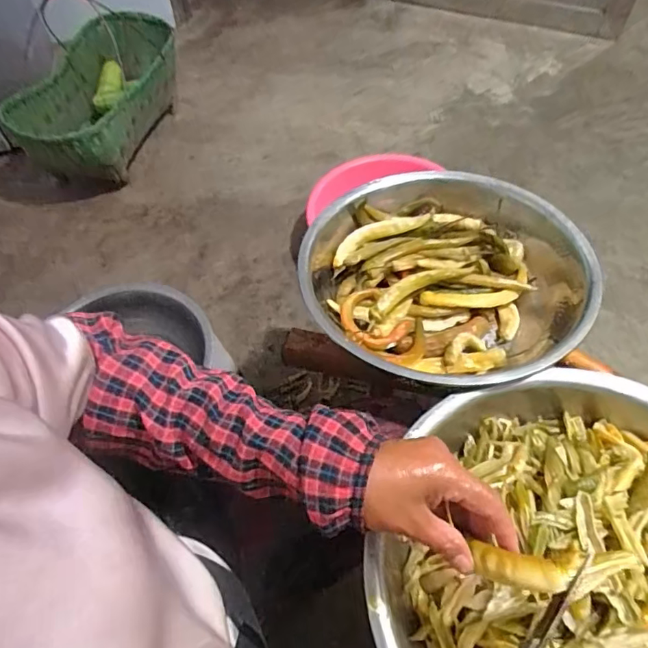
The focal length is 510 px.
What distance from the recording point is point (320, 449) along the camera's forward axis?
34.5 cm

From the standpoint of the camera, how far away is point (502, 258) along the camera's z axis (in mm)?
678

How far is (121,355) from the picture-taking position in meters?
0.379

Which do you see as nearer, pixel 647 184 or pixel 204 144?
pixel 647 184

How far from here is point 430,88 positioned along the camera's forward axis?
1598mm

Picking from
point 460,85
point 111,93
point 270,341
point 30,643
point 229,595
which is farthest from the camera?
point 460,85

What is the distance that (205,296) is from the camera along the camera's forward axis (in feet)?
3.839

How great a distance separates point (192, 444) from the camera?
1.226ft

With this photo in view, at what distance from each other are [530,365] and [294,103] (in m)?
1.322

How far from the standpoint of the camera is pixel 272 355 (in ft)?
3.487

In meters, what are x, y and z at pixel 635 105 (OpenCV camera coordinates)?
(0.945, -0.664, 1.538)

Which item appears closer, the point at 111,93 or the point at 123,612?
the point at 123,612

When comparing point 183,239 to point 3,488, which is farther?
point 183,239

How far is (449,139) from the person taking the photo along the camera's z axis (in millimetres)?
1500

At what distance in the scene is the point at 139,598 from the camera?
266mm

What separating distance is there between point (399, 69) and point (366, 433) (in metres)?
1.644

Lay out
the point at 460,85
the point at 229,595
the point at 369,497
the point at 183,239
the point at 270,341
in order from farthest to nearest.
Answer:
the point at 460,85
the point at 183,239
the point at 270,341
the point at 229,595
the point at 369,497

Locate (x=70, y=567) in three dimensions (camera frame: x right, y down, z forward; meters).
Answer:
(-0.121, 0.117, 0.243)

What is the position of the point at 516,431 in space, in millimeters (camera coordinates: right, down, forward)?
(198, 110, 520)

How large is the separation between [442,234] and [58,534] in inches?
23.25

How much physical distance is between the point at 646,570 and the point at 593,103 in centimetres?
153.4

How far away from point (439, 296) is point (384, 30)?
1572 mm

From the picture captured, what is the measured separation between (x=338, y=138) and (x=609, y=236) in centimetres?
74.6
